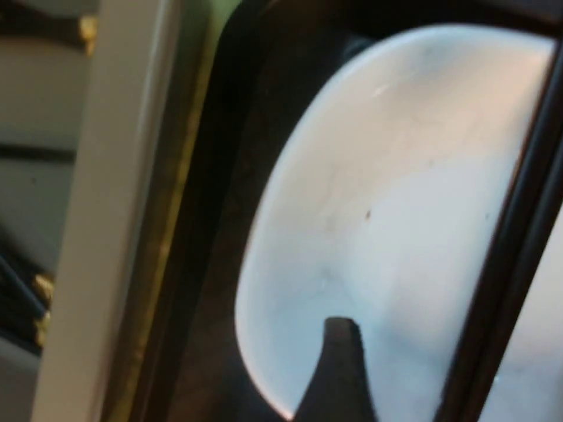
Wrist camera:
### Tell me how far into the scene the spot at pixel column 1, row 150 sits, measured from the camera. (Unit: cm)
21.3 centimetres.

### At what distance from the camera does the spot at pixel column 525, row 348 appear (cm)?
15.3 centimetres.

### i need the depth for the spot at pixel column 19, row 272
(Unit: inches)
8.6 inches.

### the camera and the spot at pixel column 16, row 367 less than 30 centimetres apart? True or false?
True.

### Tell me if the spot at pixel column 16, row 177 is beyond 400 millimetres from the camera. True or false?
False.

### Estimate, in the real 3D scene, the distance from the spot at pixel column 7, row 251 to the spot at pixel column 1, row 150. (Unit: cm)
4.1 centimetres.

